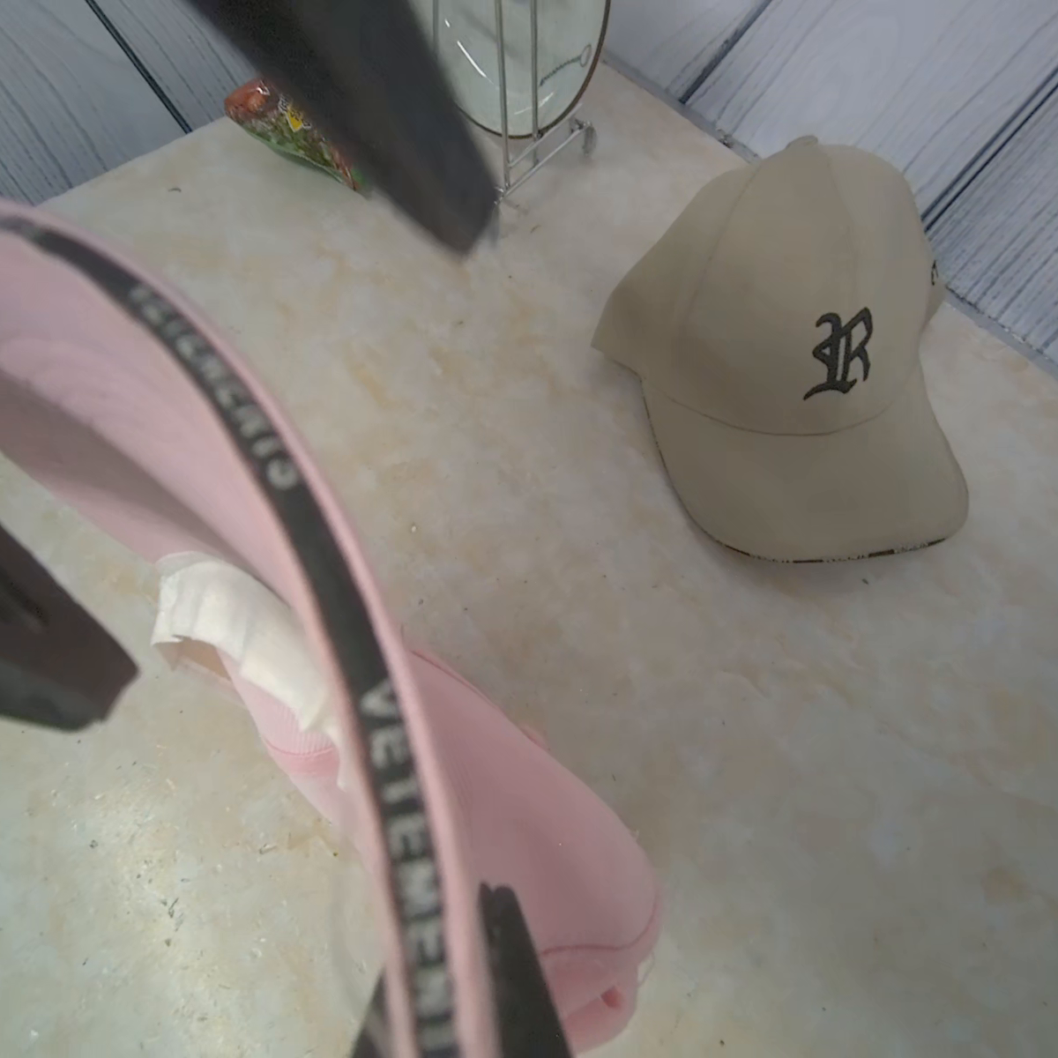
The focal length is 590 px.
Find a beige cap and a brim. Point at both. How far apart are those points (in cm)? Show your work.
Beige cap: at (769, 314), depth ≈ 31.2 cm
Brim: at (863, 490), depth ≈ 33.1 cm
Difference in the image plane ≈ 10.5 cm
Depth difference = 33.1 − 31.2 = 1.9 cm
Straight-line distance = √(difference in the image plane² + depth difference²) = √(10.5² + 1.9²) = 10.7 cm
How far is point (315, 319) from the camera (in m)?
0.423
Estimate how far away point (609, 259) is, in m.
0.432
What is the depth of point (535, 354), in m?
0.403
